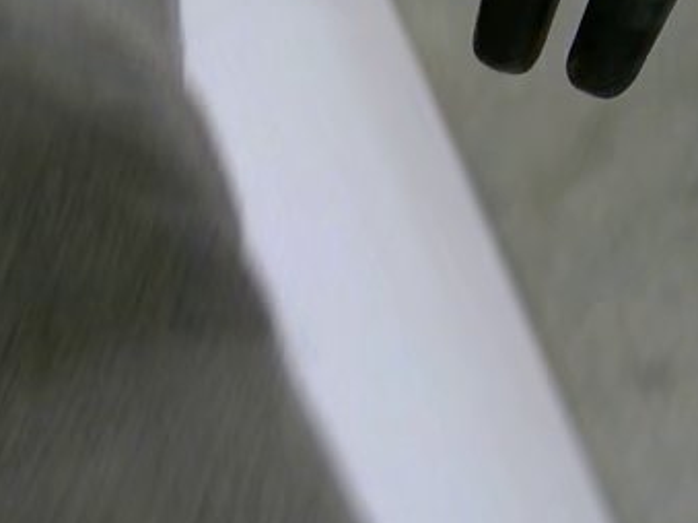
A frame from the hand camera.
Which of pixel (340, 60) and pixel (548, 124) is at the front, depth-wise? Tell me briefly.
Comparing how far pixel (340, 60) and pixel (548, 124) are from the camera, the nearer is pixel (340, 60).
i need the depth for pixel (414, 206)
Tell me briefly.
Relative to the camera, pixel (414, 206) sits at a depth of 57 centimetres.
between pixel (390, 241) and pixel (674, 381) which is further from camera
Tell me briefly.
Given pixel (390, 241) and pixel (674, 381), the farther one from the lens is pixel (674, 381).
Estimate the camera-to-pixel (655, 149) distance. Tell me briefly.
Looking through the camera, pixel (655, 149) is about 63 centimetres away.
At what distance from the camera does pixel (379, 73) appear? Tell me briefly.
Pixel (379, 73) has a depth from the camera of 63 centimetres.
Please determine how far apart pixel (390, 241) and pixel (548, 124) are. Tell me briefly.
The distance separating pixel (390, 241) and pixel (548, 124) is roughly 23 centimetres.
